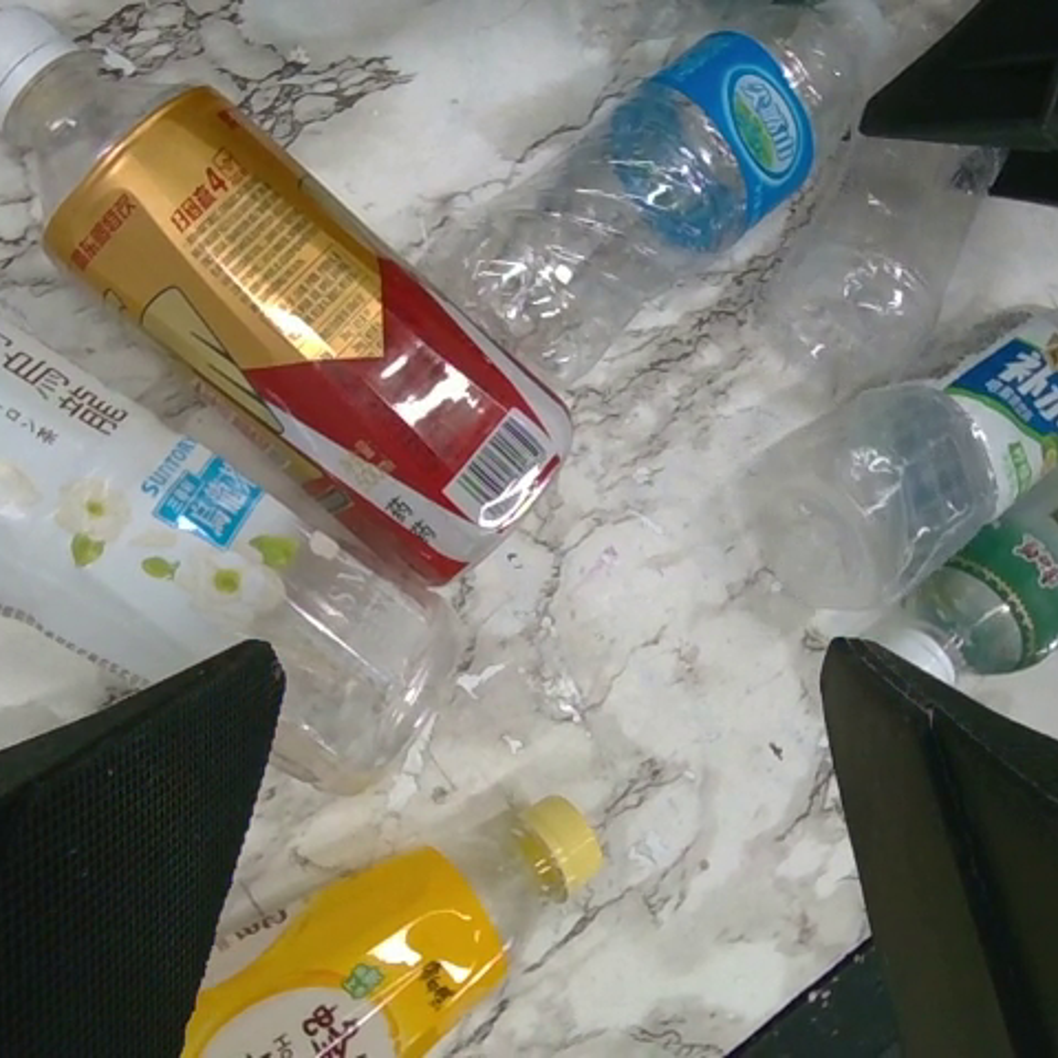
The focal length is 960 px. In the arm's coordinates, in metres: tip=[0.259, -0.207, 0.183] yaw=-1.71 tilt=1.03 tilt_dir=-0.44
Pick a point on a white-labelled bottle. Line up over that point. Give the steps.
White-labelled bottle: at (25, 474)
Where the gripper would land: (375, 644)
Offset right in the image ≈ -0.081 m
Offset up in the image ≈ 0.040 m
Image right, in the arm's axes = (cos(yaw), sin(yaw)) = (cos(-1.71), sin(-1.71)) = (-0.139, -0.990)
Image up, in the arm's axes = (-sin(yaw), cos(yaw)) = (0.990, -0.139)
Move = offset right × image right + offset up × image up = -0.081 × (-0.139, -0.990) + 0.040 × (0.990, -0.139) = (0.051, 0.075) m
New position = tip + move = (0.259, -0.207) + (0.051, 0.075) = (0.310, -0.132) m
Distance to move = √(0.051² + 0.075²) = 0.091 m
Lined up before the move (within 0.02 m)? 0.091 ≥ 0.02, so no
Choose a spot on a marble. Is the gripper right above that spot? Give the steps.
Marble: at (552, 684)
Where the gripper would land: (375, 644)
Offset right in the image ≈ 0.078 m
Offset up in the image ≈ -0.016 m
Image right, in the arm's axes = (cos(yaw), sin(yaw)) = (cos(-1.71), sin(-1.71)) = (-0.139, -0.990)
Image up, in the arm's axes = (-sin(yaw), cos(yaw)) = (0.990, -0.139)
Move = offset right × image right + offset up × image up = 0.078 × (-0.139, -0.990) + (-0.016) × (0.990, -0.139) = (-0.027, -0.075) m
New position = tip + move = (0.259, -0.207) + (-0.027, -0.075) = (0.232, -0.282) m
Distance to move = √((-0.027)² + (-0.075)²) = 0.080 m
Lined up (within 0.02 m)? 0.080 ≥ 0.02, so no
